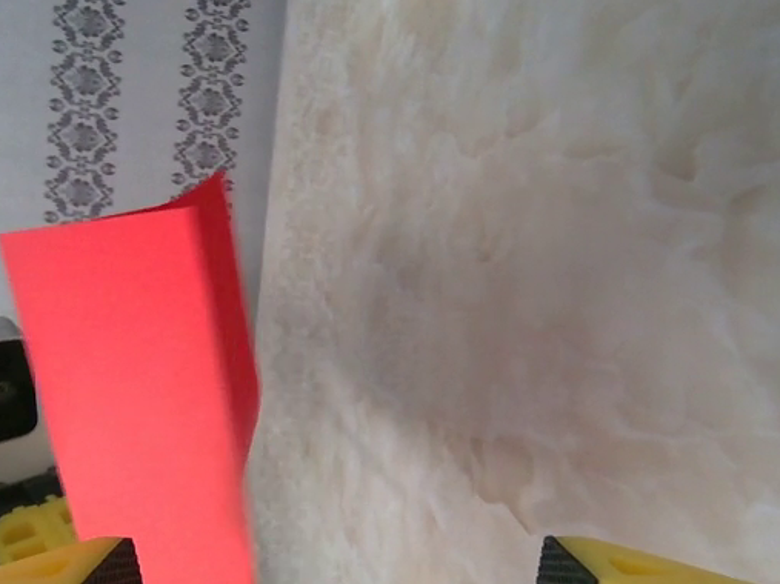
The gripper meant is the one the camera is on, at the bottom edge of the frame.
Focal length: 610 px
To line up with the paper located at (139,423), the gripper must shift left.
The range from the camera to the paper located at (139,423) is 12 cm.
